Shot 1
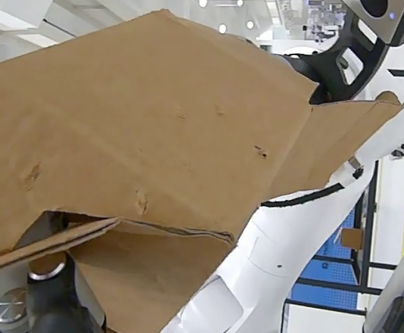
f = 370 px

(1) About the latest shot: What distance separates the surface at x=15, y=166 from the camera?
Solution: 11 cm
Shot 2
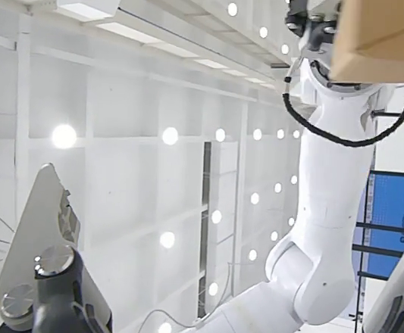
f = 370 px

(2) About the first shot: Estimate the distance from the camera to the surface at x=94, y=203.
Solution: 11 cm
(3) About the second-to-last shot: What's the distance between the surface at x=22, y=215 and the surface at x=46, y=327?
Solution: 4 cm
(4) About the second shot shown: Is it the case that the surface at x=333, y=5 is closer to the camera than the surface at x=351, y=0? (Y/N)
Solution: N
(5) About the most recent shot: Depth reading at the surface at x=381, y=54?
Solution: 14 cm
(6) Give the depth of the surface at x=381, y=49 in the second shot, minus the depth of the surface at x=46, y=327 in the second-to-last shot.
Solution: 6 cm
